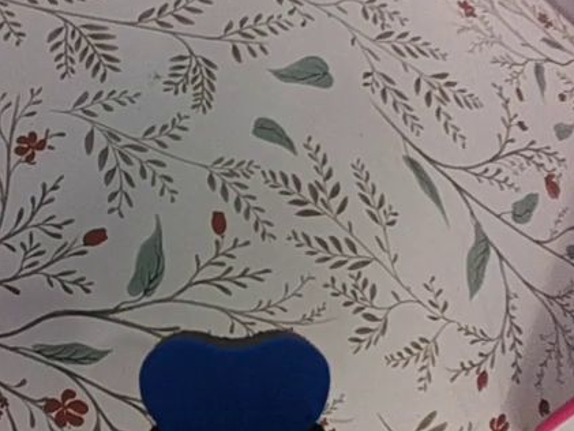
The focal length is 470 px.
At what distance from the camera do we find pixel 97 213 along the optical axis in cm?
17.2

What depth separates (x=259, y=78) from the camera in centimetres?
21.0

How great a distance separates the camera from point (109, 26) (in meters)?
0.191

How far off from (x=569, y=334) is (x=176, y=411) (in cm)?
25.5

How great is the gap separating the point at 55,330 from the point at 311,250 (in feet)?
0.362

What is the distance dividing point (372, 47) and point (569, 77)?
7.20 inches

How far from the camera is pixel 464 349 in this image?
8.47 inches

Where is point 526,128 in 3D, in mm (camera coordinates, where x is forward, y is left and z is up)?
(267, -154, 54)

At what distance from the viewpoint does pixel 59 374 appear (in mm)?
154

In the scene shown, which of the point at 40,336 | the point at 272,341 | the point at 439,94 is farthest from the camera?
the point at 439,94

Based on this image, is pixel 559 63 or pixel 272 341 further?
pixel 559 63

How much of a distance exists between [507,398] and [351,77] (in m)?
0.189

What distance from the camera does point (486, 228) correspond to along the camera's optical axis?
236 millimetres

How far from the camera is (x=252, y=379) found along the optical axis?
87 mm

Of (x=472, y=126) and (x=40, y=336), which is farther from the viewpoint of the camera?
(x=472, y=126)

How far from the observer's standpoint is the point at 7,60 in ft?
0.562

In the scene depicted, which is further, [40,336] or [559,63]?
[559,63]

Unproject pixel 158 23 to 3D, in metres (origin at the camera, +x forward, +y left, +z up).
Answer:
(0.200, 0.059, 0.090)

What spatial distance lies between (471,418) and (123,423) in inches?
6.51

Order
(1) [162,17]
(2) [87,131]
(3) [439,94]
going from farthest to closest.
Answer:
(3) [439,94] → (1) [162,17] → (2) [87,131]

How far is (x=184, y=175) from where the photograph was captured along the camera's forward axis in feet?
0.616

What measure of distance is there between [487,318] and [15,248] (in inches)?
8.79

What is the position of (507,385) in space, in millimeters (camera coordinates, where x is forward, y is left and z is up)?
(221, -120, -90)
